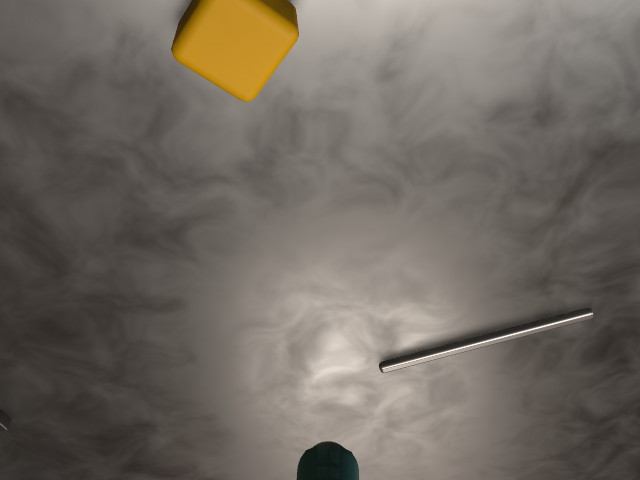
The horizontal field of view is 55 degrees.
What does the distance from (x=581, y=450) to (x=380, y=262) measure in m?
0.441

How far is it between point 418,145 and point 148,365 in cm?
35.0

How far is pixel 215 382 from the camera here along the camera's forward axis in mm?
644

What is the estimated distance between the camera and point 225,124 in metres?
0.452

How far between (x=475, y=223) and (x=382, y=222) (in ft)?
0.267

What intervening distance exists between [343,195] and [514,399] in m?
0.360

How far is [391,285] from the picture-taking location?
571 mm

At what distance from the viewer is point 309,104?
447 mm

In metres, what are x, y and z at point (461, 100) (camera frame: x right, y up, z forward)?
(0.105, 0.103, 0.453)

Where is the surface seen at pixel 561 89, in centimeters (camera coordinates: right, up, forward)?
(17.8, 11.1, 45.3)

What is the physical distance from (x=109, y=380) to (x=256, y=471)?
0.781ft

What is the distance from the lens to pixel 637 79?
1.484 feet

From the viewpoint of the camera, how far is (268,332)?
60.0 cm

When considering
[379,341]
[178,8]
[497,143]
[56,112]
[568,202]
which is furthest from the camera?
[379,341]

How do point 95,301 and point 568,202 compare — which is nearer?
point 568,202

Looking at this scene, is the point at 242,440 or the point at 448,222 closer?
the point at 448,222

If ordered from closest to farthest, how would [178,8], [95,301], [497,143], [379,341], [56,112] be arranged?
[178,8]
[56,112]
[497,143]
[95,301]
[379,341]

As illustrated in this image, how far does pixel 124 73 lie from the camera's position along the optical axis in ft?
1.384

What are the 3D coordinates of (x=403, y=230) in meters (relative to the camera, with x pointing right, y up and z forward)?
(0.072, 0.008, 0.529)

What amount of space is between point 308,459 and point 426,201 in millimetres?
360

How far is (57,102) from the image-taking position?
0.432 metres

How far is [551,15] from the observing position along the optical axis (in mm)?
417

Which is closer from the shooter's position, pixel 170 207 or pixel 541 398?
pixel 170 207
